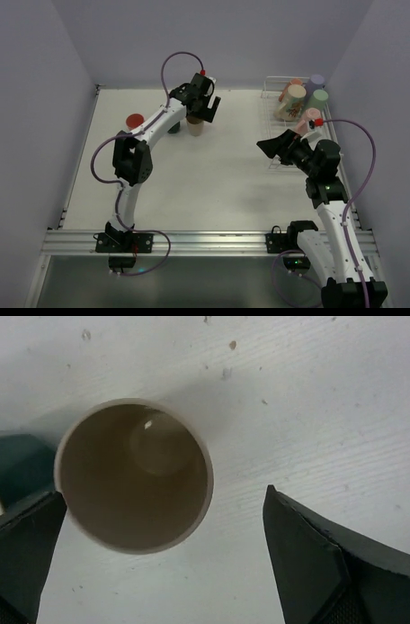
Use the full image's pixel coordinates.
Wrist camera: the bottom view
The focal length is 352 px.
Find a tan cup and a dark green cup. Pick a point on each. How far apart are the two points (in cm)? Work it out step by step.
Tan cup: at (132, 475), depth: about 25.8 cm
Dark green cup: at (6, 460), depth: about 19.6 cm
Offset across the image: about 6.4 cm
Depth offset = 25.8 - 19.6 = 6.2 cm
Total distance = sqrt(offset across the image^2 + depth offset^2) = sqrt(6.4^2 + 6.2^2) = 8.9 cm
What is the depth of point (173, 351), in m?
0.256
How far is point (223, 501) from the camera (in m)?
0.275
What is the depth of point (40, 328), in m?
0.262
